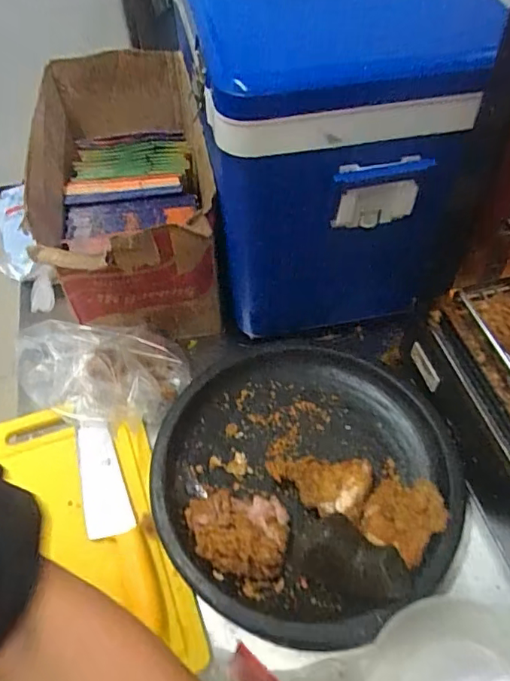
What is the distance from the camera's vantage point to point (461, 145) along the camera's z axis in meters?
0.53

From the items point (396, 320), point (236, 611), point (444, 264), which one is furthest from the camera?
point (396, 320)

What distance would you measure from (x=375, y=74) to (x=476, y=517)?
494 mm

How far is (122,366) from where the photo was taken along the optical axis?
642 mm

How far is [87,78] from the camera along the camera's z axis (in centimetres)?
77.6

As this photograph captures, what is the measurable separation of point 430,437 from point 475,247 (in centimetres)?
23.2

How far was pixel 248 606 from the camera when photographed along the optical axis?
1.716 feet

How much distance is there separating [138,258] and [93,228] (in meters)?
0.13

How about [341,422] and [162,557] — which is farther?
[341,422]

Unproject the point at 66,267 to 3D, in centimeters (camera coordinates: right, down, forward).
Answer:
(-20.3, -7.9, 56.1)

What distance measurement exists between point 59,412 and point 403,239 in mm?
472

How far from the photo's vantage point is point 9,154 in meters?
1.73

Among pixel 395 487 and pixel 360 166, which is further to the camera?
pixel 395 487

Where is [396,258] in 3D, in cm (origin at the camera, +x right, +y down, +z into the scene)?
(17.2, -10.0, 63.2)

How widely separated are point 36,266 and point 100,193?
144mm

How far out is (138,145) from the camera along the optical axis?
2.392 ft

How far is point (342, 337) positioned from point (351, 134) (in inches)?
13.53

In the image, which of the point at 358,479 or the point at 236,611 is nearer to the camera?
the point at 236,611

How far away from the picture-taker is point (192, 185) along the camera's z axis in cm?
71.0

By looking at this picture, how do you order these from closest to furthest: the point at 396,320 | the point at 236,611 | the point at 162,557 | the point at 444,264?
the point at 236,611
the point at 162,557
the point at 444,264
the point at 396,320

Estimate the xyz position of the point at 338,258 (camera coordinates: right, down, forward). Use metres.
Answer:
(0.103, -0.100, 0.637)

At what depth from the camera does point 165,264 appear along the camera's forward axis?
0.59 m

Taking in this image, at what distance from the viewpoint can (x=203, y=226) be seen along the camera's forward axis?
23.34 inches
